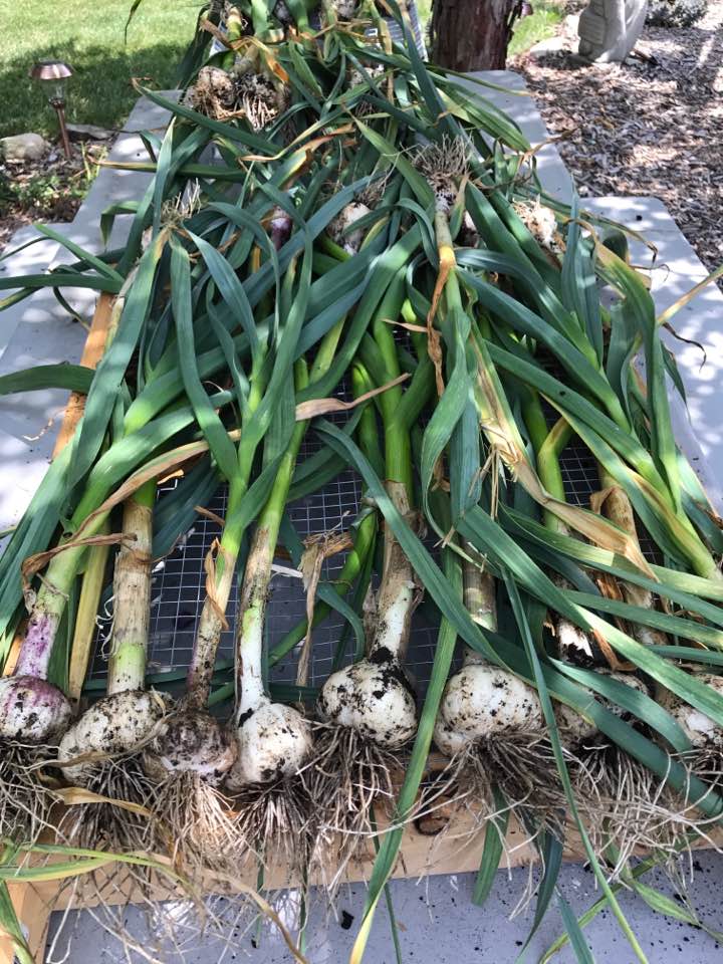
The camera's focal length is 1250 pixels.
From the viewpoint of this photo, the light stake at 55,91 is 380.9 centimeters away.
